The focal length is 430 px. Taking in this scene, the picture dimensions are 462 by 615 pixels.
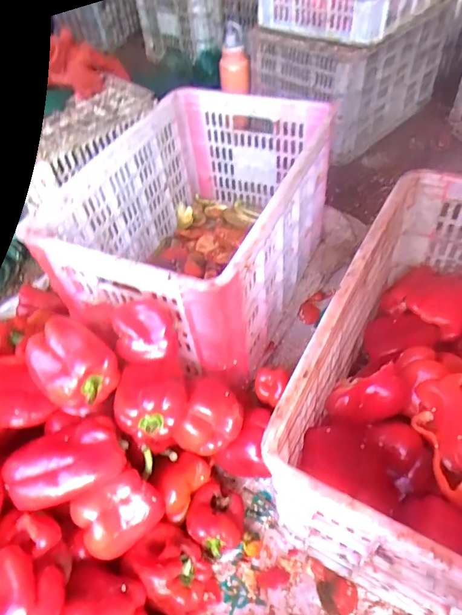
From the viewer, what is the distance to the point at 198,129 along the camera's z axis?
946mm

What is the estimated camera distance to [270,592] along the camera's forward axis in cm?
57.3

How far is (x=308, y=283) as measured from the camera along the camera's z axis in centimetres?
87.8

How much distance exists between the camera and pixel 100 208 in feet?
2.566

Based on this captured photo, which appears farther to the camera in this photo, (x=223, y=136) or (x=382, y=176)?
(x=382, y=176)

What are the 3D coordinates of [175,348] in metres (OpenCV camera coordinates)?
(-0.075, 0.056, 0.586)

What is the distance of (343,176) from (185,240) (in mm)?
448

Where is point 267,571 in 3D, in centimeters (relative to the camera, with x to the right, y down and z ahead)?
(5.0, 35.9, 58.8)

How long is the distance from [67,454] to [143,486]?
10.2cm

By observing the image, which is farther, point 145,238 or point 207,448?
point 145,238

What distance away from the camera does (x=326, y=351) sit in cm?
48.9

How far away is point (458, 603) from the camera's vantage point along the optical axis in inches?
16.00

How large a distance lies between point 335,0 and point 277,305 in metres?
0.661

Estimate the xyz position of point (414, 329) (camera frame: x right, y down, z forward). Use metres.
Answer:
(0.279, 0.034, 0.658)

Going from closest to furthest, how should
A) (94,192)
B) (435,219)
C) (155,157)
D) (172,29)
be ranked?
(435,219), (94,192), (155,157), (172,29)

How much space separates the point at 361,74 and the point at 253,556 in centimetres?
98.1

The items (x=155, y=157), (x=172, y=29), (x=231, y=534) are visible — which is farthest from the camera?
(x=172, y=29)

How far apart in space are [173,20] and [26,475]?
1.525 metres

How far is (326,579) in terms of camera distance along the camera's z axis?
569mm

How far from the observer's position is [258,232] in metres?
0.594

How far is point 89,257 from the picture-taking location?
23.57 inches

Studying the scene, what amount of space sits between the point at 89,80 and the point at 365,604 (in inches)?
40.72
